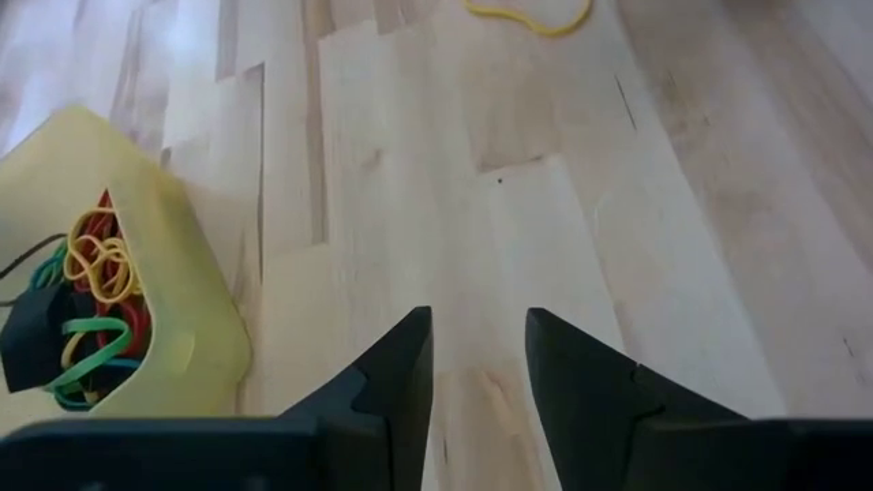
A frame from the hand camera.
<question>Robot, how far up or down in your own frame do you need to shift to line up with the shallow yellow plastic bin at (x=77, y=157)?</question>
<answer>0.017 m up</answer>
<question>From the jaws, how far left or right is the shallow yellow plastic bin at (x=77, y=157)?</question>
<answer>0.233 m to the left</answer>
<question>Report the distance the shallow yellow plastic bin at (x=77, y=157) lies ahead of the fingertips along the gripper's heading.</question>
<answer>approximately 0.172 m</answer>
